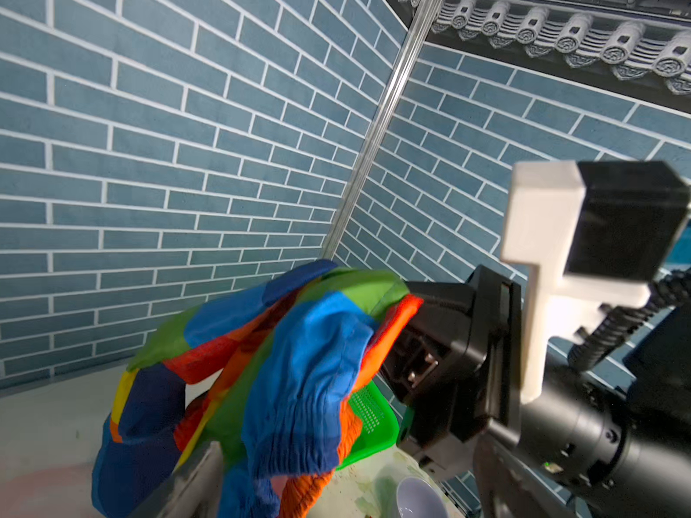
The TCP reaches the orange-red waistband @ (395,324) after a tool-frame translation of 24 millimeters right, 10 millimeters up and 49 millimeters forward.
